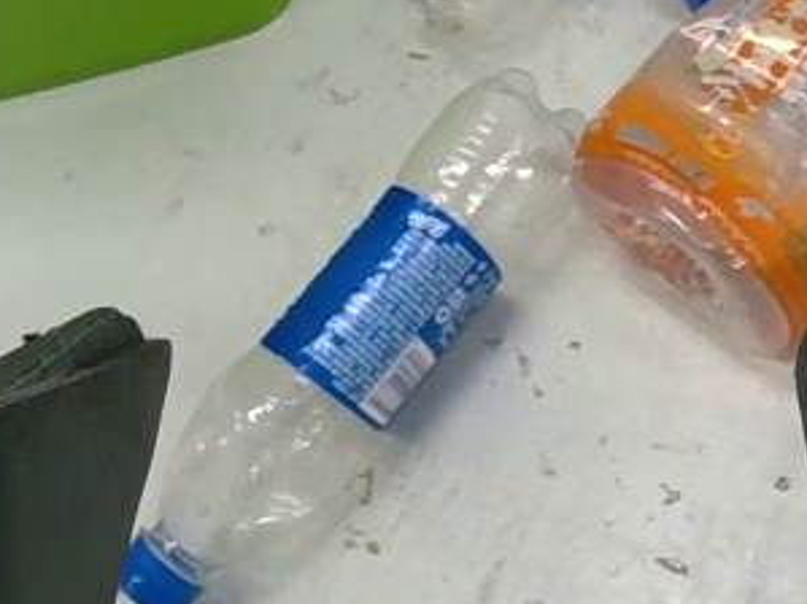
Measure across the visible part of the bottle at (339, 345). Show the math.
Real span ≈ 5.2 cm
Endpoints: (292, 308), (407, 399)
Span in the image = sqrt((407 - 292)^2 + (399 - 308)^2) = 147 px
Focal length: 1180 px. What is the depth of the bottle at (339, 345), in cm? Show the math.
Distance = focal length * real span / span in the image = 1180 * 5.2 / 147 = 41.7 cm
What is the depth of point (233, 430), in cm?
41.1
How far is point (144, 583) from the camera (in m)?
0.40
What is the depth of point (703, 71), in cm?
40.3
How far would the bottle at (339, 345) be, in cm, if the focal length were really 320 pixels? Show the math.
Distance = focal length * real span / span in the image = 320 * 5.2 / 147 = 11.3 cm
